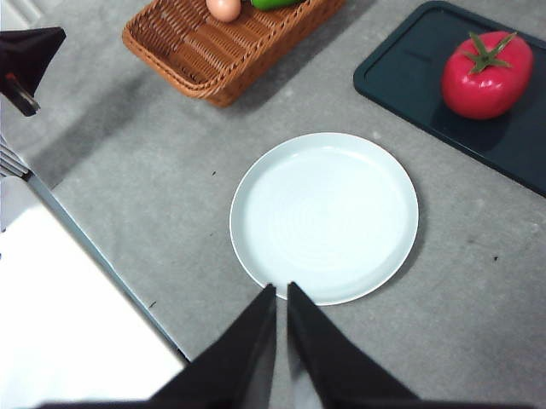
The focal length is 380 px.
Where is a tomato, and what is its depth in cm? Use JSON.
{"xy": [486, 75], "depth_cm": 35.1}
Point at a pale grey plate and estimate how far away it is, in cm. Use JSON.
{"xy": [323, 218], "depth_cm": 39.0}
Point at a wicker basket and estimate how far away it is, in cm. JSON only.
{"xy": [222, 43], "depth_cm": 52.9}
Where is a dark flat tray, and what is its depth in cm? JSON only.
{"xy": [426, 77], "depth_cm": 43.6}
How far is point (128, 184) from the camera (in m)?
0.469
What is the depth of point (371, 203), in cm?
38.5
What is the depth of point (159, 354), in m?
0.371
